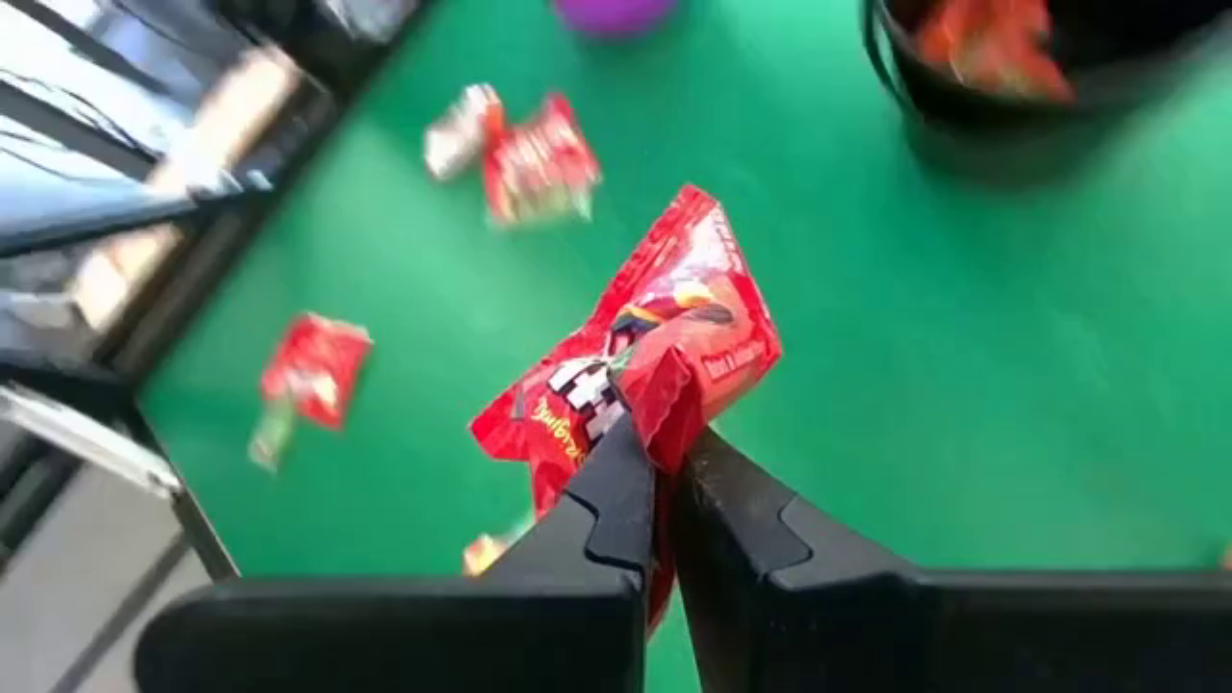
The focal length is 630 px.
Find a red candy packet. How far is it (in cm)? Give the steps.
Location: (310, 374)
Endpoints: (297, 413), (330, 320)
Apparent size = sqrt((330 - 297)^2 + (413 - 320)^2) = 99 px
Physical size: about 7.5 cm
Depth = focal length * physical size / apparent size = 630 * 7.5 / 99 = 47.7 cm
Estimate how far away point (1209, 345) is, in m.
0.286
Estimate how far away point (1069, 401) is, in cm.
30.0
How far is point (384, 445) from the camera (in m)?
0.445
